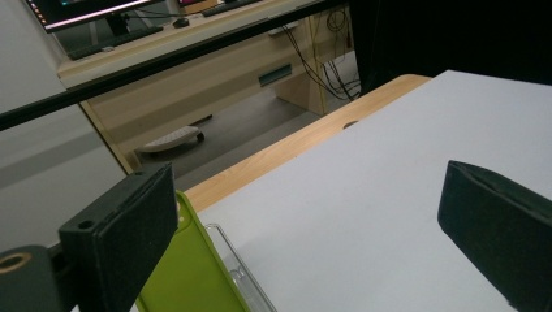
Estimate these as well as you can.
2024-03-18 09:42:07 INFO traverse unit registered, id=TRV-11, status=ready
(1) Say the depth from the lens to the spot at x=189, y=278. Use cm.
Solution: 25.0 cm
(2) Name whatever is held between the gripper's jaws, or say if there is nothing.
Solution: nothing between the jaws
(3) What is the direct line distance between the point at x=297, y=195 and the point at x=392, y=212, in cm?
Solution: 12.4 cm
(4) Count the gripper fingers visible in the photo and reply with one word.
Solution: two
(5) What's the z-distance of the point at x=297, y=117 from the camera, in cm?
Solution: 197.4 cm
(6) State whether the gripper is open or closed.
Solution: open
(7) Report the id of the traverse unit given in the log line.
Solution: TRV-11
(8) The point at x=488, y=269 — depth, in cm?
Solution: 7.3 cm
